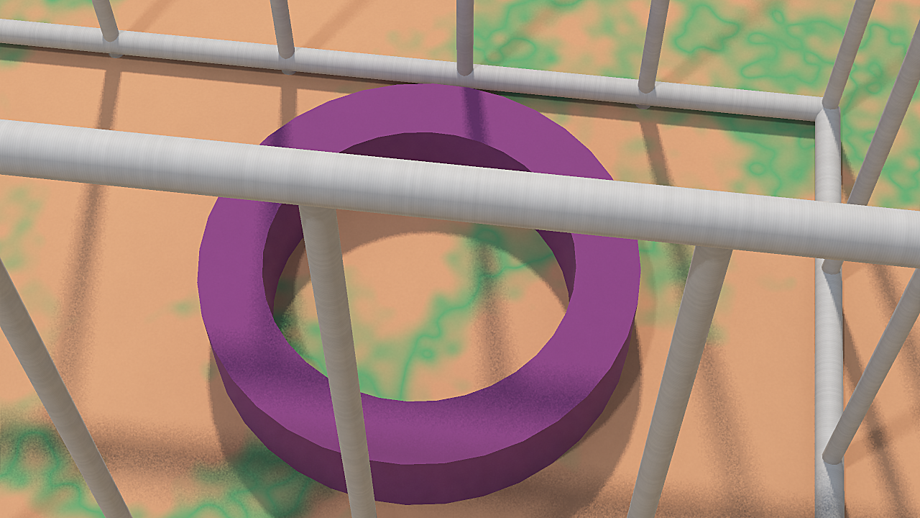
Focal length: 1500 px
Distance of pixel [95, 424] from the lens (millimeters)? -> 368mm
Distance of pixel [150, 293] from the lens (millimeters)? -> 387mm
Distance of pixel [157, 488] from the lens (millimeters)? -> 359mm
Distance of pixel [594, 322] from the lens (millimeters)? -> 355mm
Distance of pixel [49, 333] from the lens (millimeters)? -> 381mm
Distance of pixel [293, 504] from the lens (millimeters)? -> 357mm
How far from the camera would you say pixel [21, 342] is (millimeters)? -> 229mm
